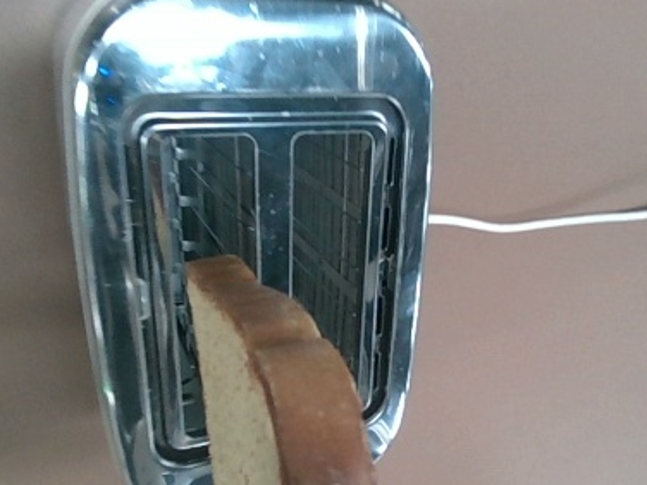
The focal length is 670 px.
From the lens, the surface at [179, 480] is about 0.312 meters away.
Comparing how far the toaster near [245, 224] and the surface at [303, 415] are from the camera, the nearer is the surface at [303, 415].
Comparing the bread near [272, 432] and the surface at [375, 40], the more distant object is the surface at [375, 40].
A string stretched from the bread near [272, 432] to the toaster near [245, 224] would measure 0.172 meters.
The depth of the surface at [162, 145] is 0.264 meters.
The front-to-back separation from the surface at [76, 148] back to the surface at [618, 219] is 0.350 meters.
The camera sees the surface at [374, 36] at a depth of 0.280 meters.
